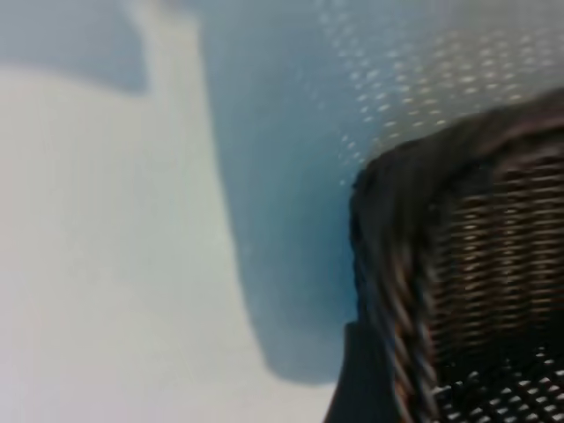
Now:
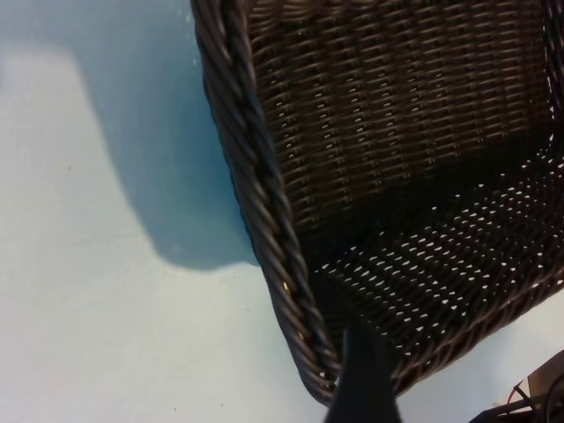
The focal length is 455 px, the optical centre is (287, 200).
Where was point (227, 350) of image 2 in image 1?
out of view
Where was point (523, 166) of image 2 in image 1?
out of view
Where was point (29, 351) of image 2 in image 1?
out of view
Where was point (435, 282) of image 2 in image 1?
out of view
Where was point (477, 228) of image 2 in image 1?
out of view
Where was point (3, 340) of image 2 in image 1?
out of view
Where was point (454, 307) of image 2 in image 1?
out of view
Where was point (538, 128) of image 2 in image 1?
out of view
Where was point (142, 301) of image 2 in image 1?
out of view
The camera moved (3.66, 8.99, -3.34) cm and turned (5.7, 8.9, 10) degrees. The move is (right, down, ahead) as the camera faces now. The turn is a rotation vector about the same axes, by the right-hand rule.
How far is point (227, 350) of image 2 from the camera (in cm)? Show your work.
Same point in image 1: out of view, so can't triangulate
Estimated depth ≈ 24.3 cm
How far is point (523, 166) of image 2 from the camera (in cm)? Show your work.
Same point in image 1: out of view, so can't triangulate
Estimated depth ≈ 28.8 cm
